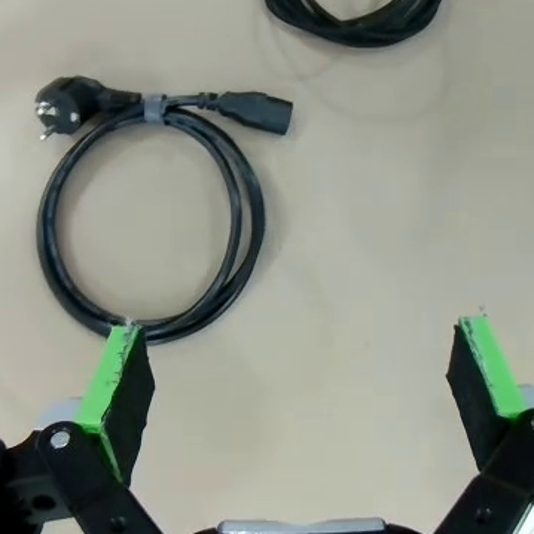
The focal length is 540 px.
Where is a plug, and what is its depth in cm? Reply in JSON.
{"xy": [261, 110], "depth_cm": 33.8}
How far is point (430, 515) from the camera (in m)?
0.34
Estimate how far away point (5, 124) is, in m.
0.34
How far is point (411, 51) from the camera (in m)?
0.36
